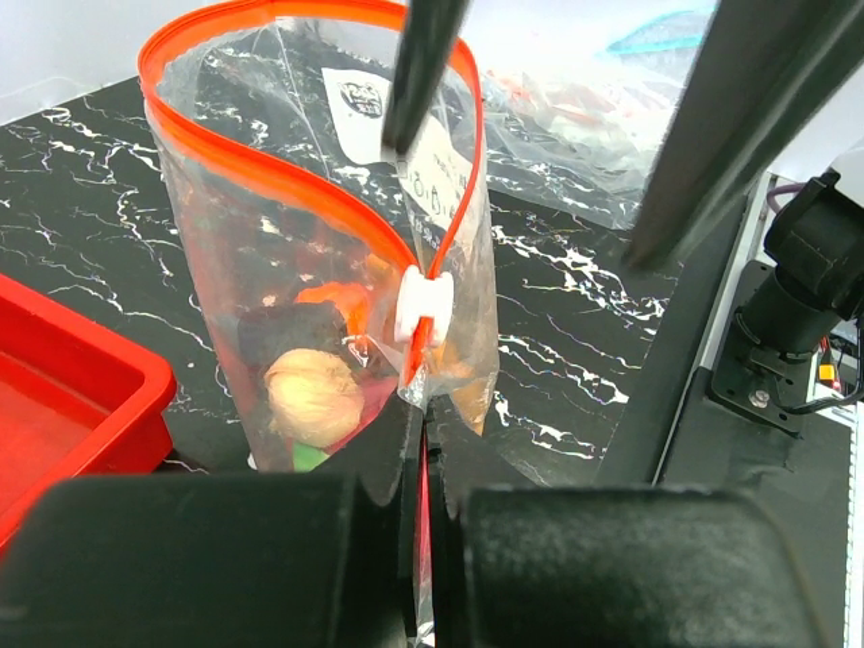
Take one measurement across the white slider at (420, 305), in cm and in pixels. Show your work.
Physical size ≈ 1.1 cm
Endpoints: (397, 302), (451, 310)
Size in pixels = √((451 - 397)² + (310 - 302)²) = 55 px
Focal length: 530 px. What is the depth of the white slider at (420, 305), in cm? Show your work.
Depth = focal length × physical size / size in pixels = 530 × 1.1 / 55 = 10.6 cm
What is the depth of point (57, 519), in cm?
3.2
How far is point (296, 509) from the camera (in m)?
0.03
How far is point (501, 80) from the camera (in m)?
0.73
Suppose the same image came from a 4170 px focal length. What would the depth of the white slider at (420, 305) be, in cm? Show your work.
Depth = focal length × physical size / size in pixels = 4170 × 1.1 / 55 = 83.4 cm
